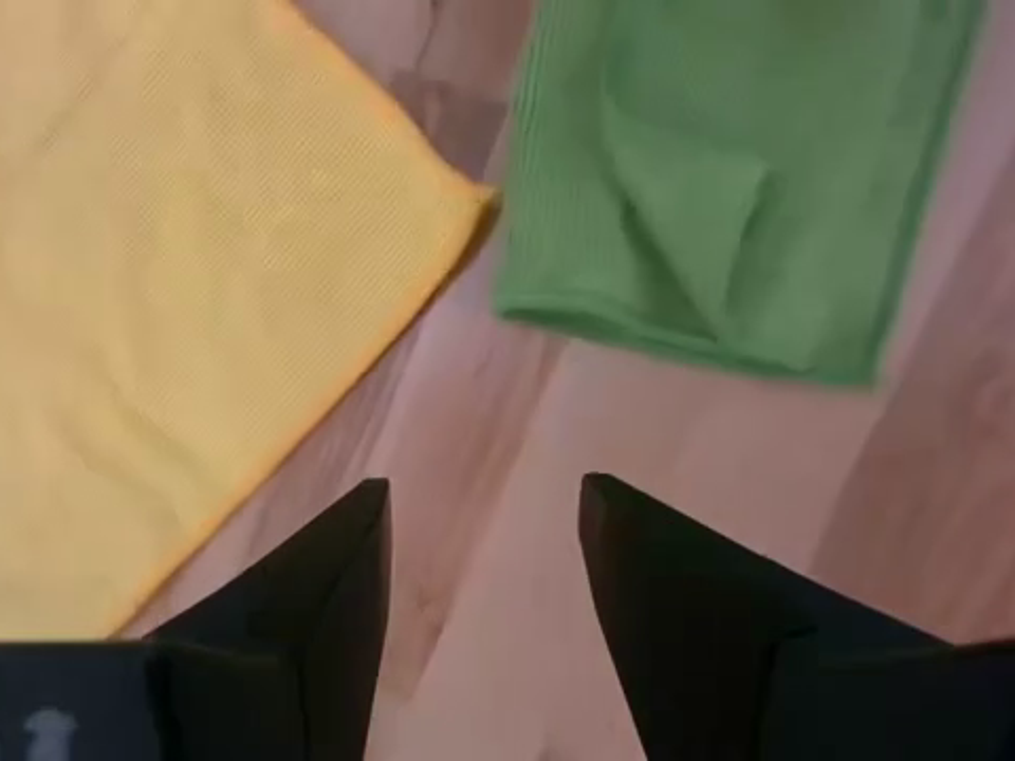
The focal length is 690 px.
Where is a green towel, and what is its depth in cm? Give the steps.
Position in the image: (734, 119)
Endpoints: (517, 136), (927, 195)
Size in pixels = √((927 - 517)² + (195 - 136)²) = 414 px
Real size ≈ 11.4 cm
Depth = focal length × real size / size in pixels = 690 × 11.4 / 414 = 19.0 cm
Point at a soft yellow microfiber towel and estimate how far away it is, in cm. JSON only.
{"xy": [104, 223], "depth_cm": 24.6}
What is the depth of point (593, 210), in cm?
20.4
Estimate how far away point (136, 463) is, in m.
0.247
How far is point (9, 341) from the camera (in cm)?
25.9
